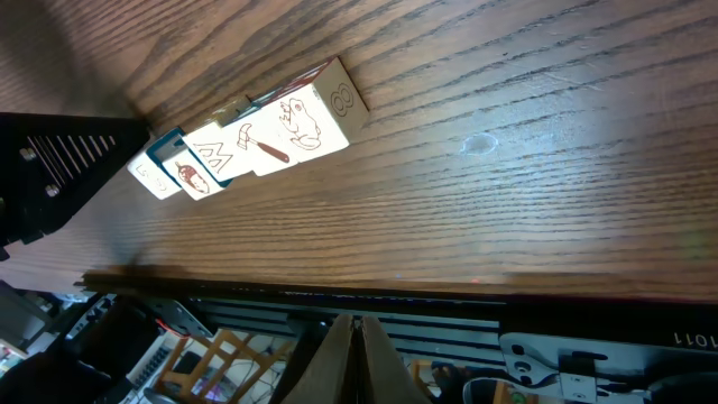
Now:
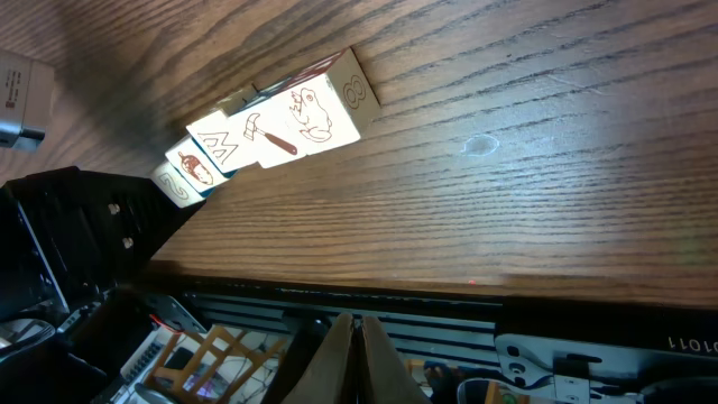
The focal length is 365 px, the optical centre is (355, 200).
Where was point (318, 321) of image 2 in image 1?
[322, 323]
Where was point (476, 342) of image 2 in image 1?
[480, 342]
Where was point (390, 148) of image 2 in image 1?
[390, 149]
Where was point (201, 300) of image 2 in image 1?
[206, 304]
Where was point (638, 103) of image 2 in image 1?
[637, 98]
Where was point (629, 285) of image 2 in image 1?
[634, 281]
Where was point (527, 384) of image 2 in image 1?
[533, 382]
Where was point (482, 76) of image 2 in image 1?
[479, 75]
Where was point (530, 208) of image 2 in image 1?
[531, 205]
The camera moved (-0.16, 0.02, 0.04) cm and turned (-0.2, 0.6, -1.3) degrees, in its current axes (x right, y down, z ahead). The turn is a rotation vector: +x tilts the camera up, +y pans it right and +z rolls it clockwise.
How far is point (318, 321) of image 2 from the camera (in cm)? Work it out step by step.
Match in image 1: (322, 323)
Lens distortion: small
Without the rotation = (322, 323) rotated by (0.2, -0.6, 1.3) degrees = (315, 321)
Disparity in x = 315 - 318 = -3 px, too small to triangulate
Estimated depth: about 28.9 cm
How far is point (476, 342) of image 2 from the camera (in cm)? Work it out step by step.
Match in image 1: (480, 342)
Lens distortion: small
Without the rotation = (480, 342) rotated by (0.2, -0.6, 1.3) degrees = (472, 343)
Disparity in x = 472 - 476 = -4 px, too small to triangulate
Estimated depth: about 23.6 cm
